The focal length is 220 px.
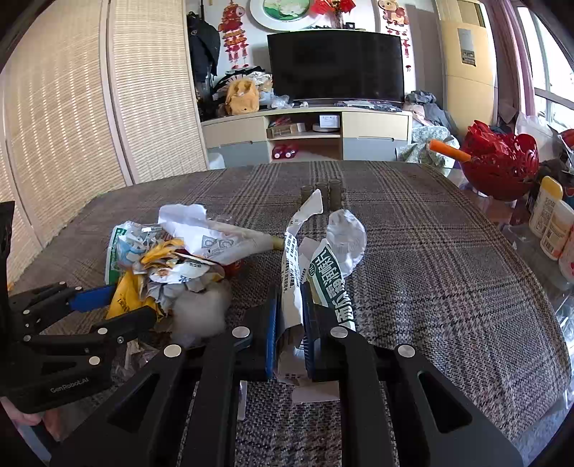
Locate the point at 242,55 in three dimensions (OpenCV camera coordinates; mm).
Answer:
(-387, -1569, 1417)

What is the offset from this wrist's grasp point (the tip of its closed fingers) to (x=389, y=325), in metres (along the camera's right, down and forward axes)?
(0.076, 0.030, 0.013)

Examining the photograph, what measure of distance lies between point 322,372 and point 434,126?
5.630 ft

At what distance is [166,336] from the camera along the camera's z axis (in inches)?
5.88

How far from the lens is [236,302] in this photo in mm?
179

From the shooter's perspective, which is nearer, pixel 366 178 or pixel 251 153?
pixel 366 178

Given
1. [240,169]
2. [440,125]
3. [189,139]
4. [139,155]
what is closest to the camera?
[240,169]

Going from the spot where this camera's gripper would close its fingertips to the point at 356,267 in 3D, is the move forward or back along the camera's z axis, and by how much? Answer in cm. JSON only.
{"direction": "forward", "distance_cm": 6.9}

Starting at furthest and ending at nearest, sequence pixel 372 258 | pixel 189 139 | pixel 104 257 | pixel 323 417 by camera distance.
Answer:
pixel 189 139
pixel 104 257
pixel 372 258
pixel 323 417

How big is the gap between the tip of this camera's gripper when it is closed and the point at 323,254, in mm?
37

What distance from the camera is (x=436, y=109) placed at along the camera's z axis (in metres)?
1.20

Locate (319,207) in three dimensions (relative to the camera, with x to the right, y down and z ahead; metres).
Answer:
(0.024, -0.022, 0.163)

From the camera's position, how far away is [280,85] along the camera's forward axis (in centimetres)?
144.5

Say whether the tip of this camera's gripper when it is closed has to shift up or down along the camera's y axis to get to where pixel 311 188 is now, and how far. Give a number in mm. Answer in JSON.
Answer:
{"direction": "up", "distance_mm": 95}

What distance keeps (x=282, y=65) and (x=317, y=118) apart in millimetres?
575

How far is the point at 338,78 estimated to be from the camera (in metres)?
1.36

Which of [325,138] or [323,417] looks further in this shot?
[325,138]

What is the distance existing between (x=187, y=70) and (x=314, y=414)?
4.074 feet

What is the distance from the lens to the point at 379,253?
0.21 metres

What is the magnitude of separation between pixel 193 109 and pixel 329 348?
3.843ft

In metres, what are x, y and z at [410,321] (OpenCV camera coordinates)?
(0.096, 0.066, 0.142)

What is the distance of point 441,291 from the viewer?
15.7cm

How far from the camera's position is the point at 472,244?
19.8 cm

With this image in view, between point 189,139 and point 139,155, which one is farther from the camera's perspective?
point 189,139

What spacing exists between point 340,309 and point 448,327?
102 mm

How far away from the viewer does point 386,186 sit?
0.34m

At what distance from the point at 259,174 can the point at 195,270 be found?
30.9 centimetres
